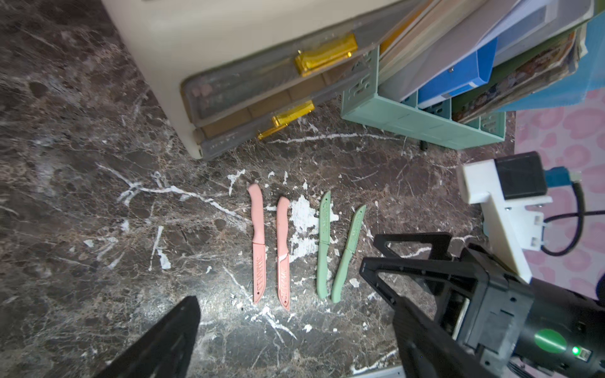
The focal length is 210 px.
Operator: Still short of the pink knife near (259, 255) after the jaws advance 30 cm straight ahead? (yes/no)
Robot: no
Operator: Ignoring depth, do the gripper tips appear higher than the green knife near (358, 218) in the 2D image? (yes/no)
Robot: no
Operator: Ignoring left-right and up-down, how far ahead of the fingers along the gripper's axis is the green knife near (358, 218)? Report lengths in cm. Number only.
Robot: 26.3
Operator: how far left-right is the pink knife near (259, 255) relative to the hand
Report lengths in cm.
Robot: left by 5.5
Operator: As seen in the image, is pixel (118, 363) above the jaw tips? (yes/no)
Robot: no
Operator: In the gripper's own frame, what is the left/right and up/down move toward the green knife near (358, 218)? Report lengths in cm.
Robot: right by 11.6, down by 13.5
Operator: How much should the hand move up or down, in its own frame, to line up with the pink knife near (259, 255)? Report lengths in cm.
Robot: down by 14.3
